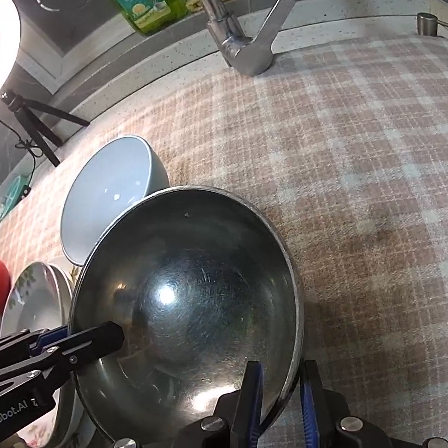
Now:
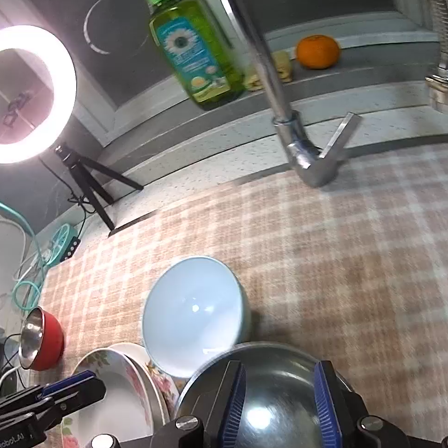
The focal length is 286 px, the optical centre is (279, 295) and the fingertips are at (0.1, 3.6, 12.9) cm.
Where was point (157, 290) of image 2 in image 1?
[76, 186]
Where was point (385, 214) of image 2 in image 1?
[325, 88]
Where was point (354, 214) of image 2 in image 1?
[290, 90]
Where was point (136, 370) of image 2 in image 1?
[54, 274]
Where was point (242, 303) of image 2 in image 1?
[152, 165]
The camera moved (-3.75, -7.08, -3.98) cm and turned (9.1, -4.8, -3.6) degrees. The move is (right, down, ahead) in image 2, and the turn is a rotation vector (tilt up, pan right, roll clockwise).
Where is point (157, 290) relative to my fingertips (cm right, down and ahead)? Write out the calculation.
Same point in image 1: (76, 186)
Lens distortion: too large to triangulate
Estimated depth ≈ 26.0 cm
Right of the camera ≈ -11.9 cm
Down from the camera ≈ -0.5 cm
From the fingertips = (right, down, depth) - fingertips = (-11.9, -0.5, 26.0) - (0.1, 3.6, 12.9) = (-12.0, -4.1, 13.1) cm
Between the fingers? no
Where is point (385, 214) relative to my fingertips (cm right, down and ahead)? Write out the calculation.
Same point in image 1: (325, 88)
Lens distortion: too large to triangulate
Estimated depth ≈ 27.8 cm
Right of the camera ≈ 11.2 cm
Down from the camera ≈ -8.5 cm
From the fingertips = (right, down, depth) - fingertips = (11.2, -8.5, 27.8) - (0.1, 3.6, 12.9) = (11.1, -12.1, 14.9) cm
Between the fingers? no
